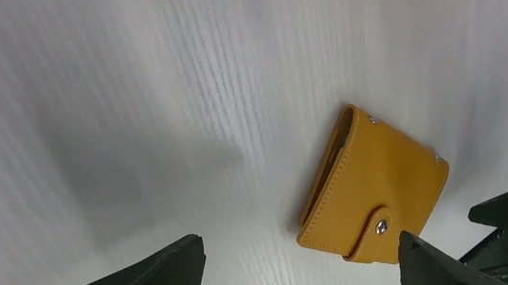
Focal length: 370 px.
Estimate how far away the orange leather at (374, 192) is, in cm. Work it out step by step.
Physical span ≈ 8.2 cm
Opposite edges: (347, 260), (399, 131)
Span in pixels = √((399 − 347)² + (260 − 131)²) = 139 px
Depth = focal length × physical span / span in pixels = 370 × 8.2 / 139 = 21.8 cm
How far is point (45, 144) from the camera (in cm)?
12.4
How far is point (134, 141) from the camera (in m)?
0.141
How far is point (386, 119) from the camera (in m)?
0.220
